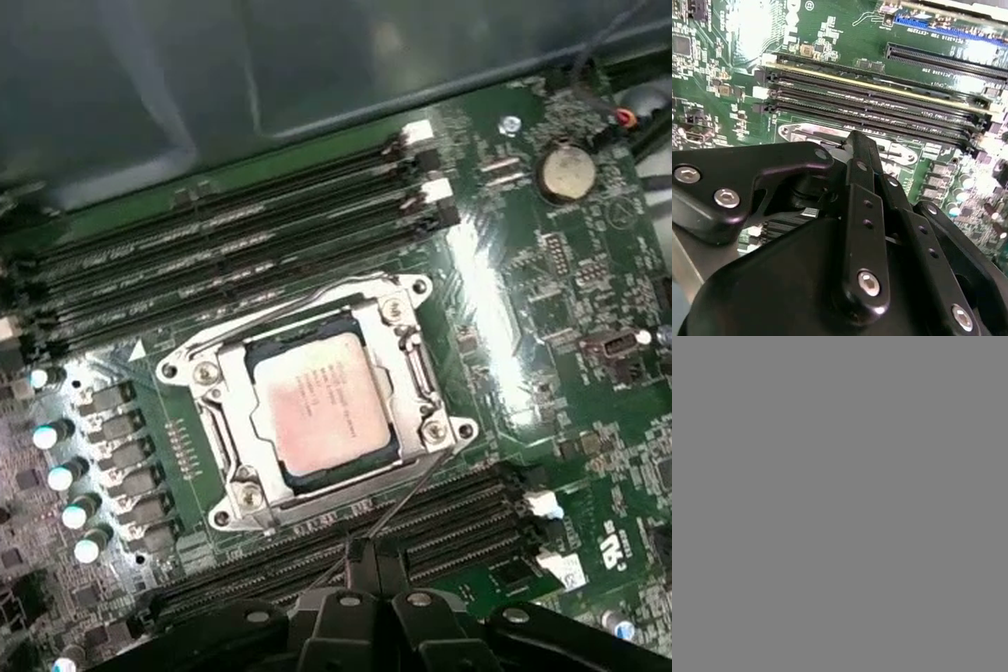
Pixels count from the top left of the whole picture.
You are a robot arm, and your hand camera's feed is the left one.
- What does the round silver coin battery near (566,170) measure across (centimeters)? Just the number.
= 2.3
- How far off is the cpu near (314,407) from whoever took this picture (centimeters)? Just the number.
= 19.5
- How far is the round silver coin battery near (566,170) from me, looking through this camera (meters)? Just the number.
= 0.205
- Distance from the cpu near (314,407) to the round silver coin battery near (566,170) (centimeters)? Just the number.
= 12.8
